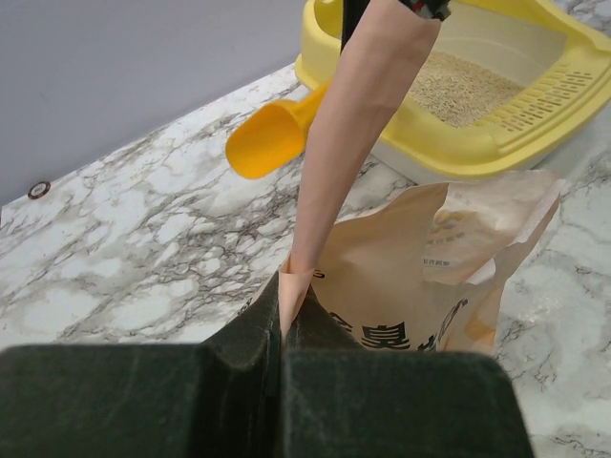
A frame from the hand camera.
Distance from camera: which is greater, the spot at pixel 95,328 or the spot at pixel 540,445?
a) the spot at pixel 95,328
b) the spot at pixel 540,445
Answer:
a) the spot at pixel 95,328
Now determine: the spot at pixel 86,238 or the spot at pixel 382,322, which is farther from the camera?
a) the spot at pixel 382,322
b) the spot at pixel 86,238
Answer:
b) the spot at pixel 86,238
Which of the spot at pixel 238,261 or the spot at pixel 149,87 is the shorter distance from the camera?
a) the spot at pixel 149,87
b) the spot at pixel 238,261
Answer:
b) the spot at pixel 238,261
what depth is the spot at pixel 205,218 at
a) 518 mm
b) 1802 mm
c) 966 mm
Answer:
a) 518 mm
